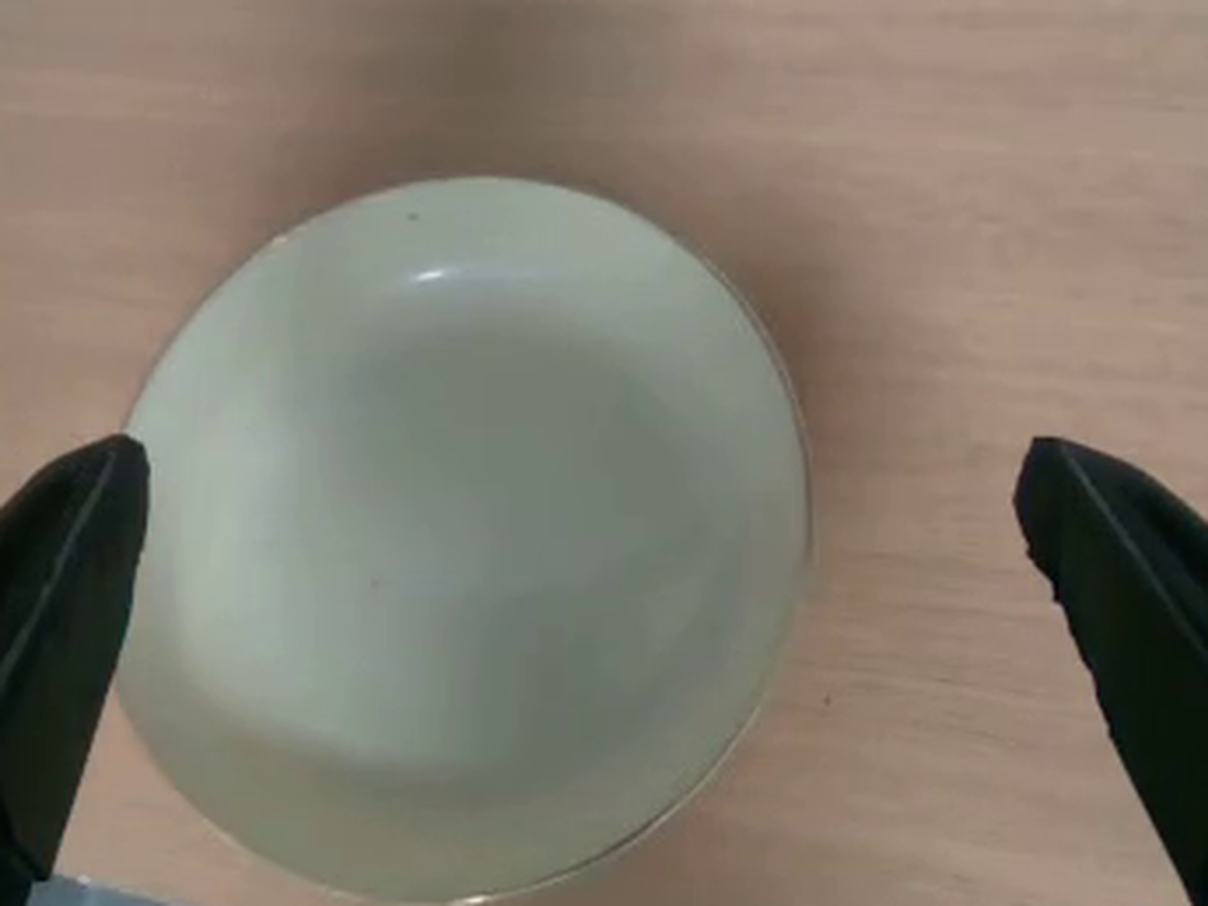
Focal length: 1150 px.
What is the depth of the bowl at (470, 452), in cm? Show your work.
Real size ~ 14.9 cm
Endpoints: (452, 899), (482, 179)
Size in pixels = sqrt((482 - 452)**2 + (899 - 179)**2) = 721 px
Distance = focal length * real size / size in pixels = 1150 * 14.9 / 721 = 23.8 cm
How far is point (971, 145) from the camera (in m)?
0.247
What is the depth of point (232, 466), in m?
0.260
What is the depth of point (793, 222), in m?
0.255
